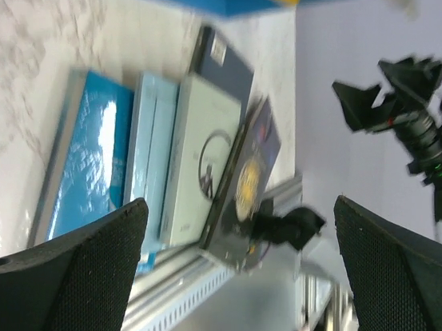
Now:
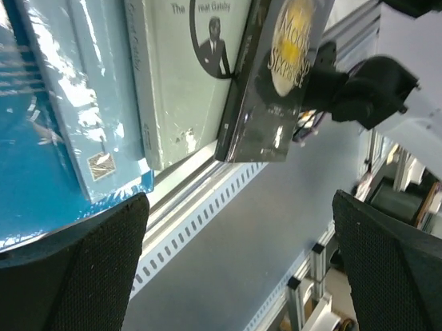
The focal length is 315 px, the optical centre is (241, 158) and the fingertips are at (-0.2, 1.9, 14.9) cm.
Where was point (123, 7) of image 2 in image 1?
[170, 152]
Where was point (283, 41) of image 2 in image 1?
[243, 186]
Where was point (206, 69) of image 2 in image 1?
[201, 192]
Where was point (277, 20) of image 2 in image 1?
[240, 173]
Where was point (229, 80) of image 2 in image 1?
[211, 202]
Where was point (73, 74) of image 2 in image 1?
[141, 181]
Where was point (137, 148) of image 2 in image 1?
[155, 233]
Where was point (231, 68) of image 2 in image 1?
[213, 195]
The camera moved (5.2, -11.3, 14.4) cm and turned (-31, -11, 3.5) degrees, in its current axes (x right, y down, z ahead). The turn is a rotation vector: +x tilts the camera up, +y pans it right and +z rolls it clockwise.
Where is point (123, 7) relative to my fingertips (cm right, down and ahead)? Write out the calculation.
Match in image 1: (170, 152)
Lens distortion: small
Without the rotation = (170, 152) rotated by (31, 11, -3.5) degrees = (220, -34)
Disparity in x = 220 − 123 = 97 px
Pixels from centre = 220 − 241 = -21 px
Depth = (focal length × move right − pixels from centre × move ahead) / disparity = (315 × 5.2 − (-21) × 14.4) / 97 = (1638 − (-302.4)) / 97 = 1940.4 / 97 = 20.0 cm
Right of the camera ≈ -7.6 cm
Down from the camera ≈ -9.7 cm
From the fingertips = (right, down, depth) − fingertips = (-7.6, -9.7, 20.0) − (-0.2, 1.9, 14.9) = (-7.4, -11.6, 5.1) cm
Between the fingers? no
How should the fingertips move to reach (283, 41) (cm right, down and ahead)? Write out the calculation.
Match in image 1: (243, 186)
Lens distortion: small
Without the rotation = (243, 186) rotated by (31, 11, -3.5) degrees = (306, 1)
Disparity in y = 1 − 41 = -40 px
Pixels from centre = 1 − 158 = -157 px
Depth = (focal length × move down − pixels from centre × move ahead) / disparity = (315 × (-11.3) − (-157) × 14.4) / (-40) = (-3559.5 − (-2260.8)) / (-40) = -1298.7 / (-40) = 32.5 cm
Right of the camera = (x − centre x) × depth / focal length = (283 − 241) × 32.5 / 315 = 4.3 cm
Down from the camera = (y − centre y) × depth / focal length = (41 − 158) × 32.5 / 315 = -12.1 cm
From the fingertips = (right, down, depth) − fingertips = (4.3, -12.1, 32.5) − (-0.2, 1.9, 14.9) = (4.5, -14.0, 17.6) cm
Between the fingers? no
